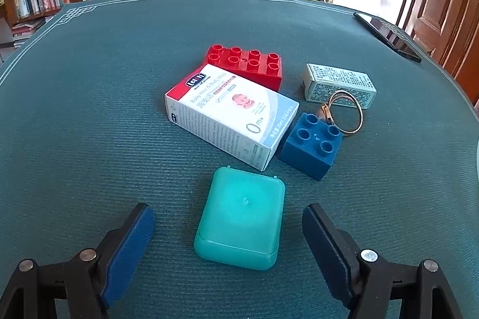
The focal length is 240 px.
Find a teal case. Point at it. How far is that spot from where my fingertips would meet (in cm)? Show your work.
Where the fingertips would meet: pixel (226, 206), depth ≈ 13.1 cm
Teal case: pixel (241, 219), depth ≈ 10.7 cm
Ahead = object depth - fingertip depth = 10.7 - 13.1 = -2.4 cm
Right of the fingertips ≈ 0.7 cm
Down from the fingertips ≈ 0.0 cm
Straight-line distance = sqrt(ahead^2 + right^2 + down^2) = sqrt((-2.4)^2 + 0.7^2 + 0.0^2) = 2.5 cm
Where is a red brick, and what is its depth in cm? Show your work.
Location: (248, 67)
Opposite edges: (205, 58), (282, 73)
Span in the image = sqrt((282 - 205)^2 + (73 - 58)^2) = 78 px
True span ≈ 6.2 cm
Distance from the camera = focal length * true span / span in the image = 240 * 6.2 / 78 = 19.1 cm
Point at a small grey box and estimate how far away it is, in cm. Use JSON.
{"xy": [340, 86], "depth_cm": 17.1}
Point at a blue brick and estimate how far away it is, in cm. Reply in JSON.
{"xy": [311, 144], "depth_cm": 13.5}
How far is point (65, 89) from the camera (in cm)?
18.4
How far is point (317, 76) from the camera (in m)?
0.17
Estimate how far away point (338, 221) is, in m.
0.12
